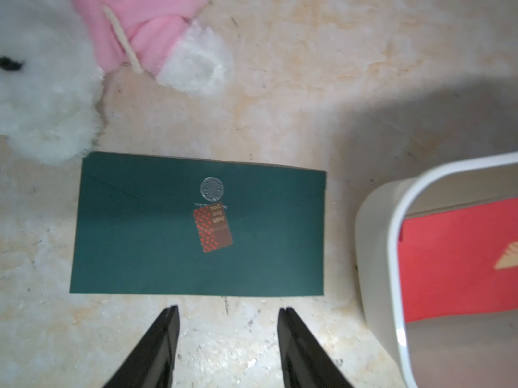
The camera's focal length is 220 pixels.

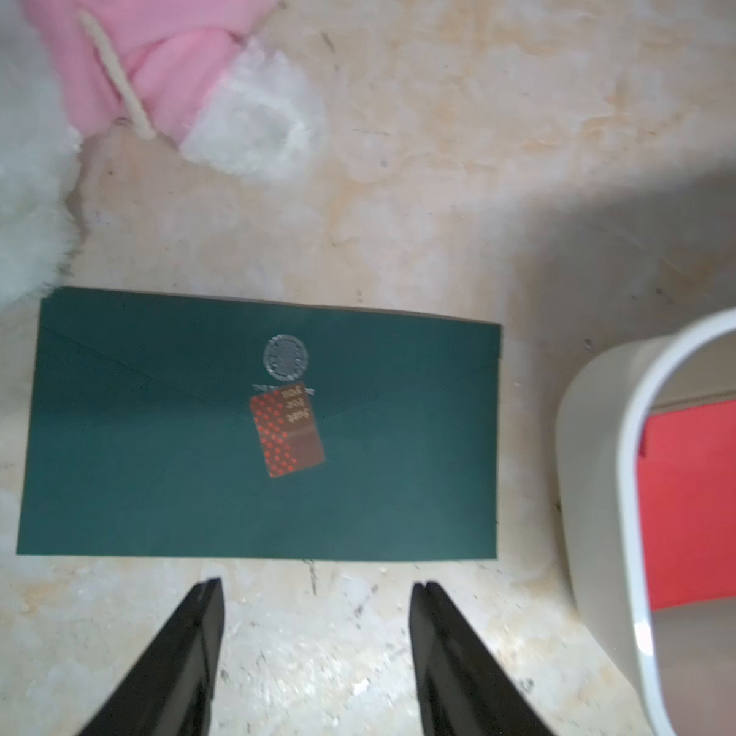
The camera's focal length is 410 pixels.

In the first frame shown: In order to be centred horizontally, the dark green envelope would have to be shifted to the right.
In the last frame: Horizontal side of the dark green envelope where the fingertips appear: right
